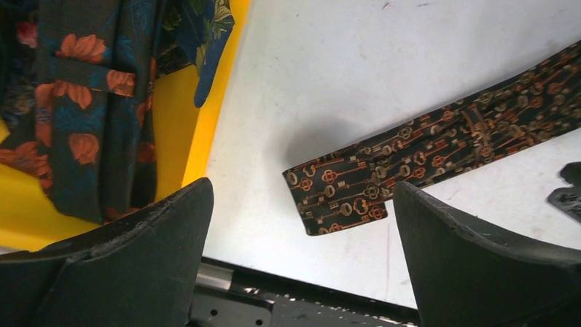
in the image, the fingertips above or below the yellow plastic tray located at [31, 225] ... Above.
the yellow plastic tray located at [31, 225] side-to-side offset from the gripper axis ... Left: 17.5 cm.
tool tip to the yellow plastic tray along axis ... 1.1 cm.
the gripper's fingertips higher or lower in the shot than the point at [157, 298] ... Higher.
